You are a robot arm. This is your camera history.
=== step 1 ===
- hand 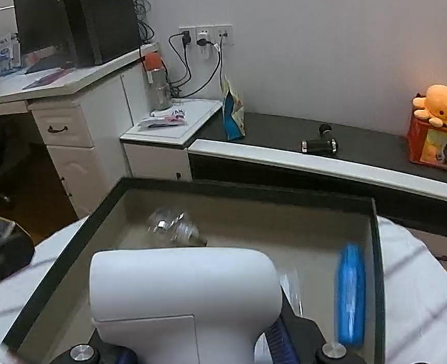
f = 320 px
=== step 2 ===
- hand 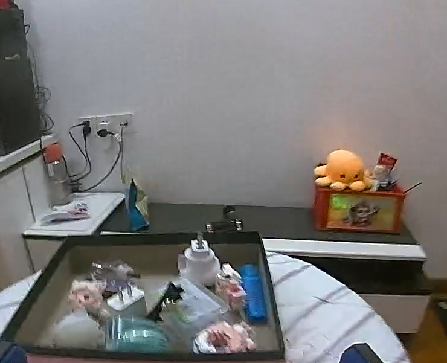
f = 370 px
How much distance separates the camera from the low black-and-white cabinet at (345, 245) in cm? ~120.1 centimetres
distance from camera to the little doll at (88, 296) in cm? ~39.4 centimetres
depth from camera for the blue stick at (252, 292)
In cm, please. ~44.0 centimetres
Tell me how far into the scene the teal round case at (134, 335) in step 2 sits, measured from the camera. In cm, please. ~32.4 centimetres
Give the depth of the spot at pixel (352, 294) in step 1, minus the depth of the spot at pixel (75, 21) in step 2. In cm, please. -111.4 centimetres
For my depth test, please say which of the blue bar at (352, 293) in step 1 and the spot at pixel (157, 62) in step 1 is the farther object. the spot at pixel (157, 62) in step 1
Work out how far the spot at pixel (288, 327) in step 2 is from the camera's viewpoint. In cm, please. ~39.6 centimetres
